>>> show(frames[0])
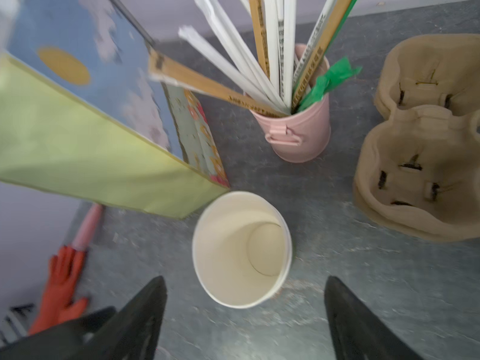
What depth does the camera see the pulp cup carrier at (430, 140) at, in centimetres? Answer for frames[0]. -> 19.7
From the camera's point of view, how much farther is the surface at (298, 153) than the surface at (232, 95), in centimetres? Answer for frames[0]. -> 7.5
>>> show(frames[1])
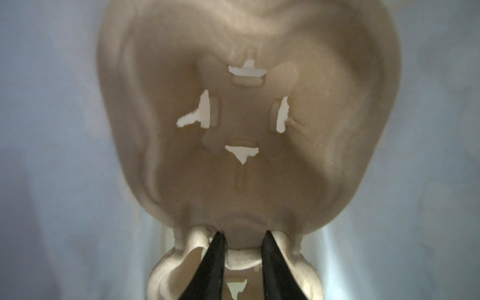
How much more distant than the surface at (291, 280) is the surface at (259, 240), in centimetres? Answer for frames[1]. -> 3.5
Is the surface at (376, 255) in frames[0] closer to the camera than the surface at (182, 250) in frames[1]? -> no
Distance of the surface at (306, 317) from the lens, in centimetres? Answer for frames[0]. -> 24.9
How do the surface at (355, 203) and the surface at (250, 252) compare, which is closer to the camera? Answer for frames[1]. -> surface at (250, 252)
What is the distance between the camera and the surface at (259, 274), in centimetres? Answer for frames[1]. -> 10.6
